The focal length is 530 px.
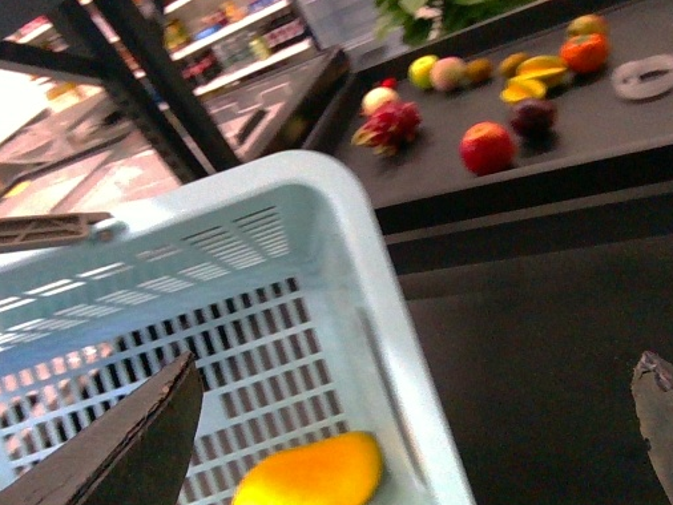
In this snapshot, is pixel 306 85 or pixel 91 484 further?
pixel 306 85

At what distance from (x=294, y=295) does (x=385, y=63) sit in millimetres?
1182

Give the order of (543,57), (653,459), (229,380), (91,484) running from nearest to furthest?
(91,484) → (653,459) → (229,380) → (543,57)

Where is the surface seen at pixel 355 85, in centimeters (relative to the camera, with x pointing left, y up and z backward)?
(-5.5, 46.4, -146.5)

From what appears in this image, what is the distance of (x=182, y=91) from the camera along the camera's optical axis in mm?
828

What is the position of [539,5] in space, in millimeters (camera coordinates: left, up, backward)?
(-494, 601, -1253)

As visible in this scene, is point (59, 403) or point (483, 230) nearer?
point (59, 403)

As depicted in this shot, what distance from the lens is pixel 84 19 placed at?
2.452 feet

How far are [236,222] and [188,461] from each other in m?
0.206

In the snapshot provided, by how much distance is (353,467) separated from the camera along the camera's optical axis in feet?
1.314

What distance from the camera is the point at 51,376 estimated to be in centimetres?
45.1

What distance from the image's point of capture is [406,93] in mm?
1392

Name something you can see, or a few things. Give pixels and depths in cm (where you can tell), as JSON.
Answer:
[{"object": "basket", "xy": [334, 241]}, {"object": "mango", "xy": [307, 487], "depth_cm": 39.0}]

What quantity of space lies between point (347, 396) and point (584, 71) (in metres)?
0.905

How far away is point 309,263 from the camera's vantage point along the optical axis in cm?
43.9

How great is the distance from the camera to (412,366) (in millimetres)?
258

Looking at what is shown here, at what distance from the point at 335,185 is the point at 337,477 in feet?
0.793

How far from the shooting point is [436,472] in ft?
0.835
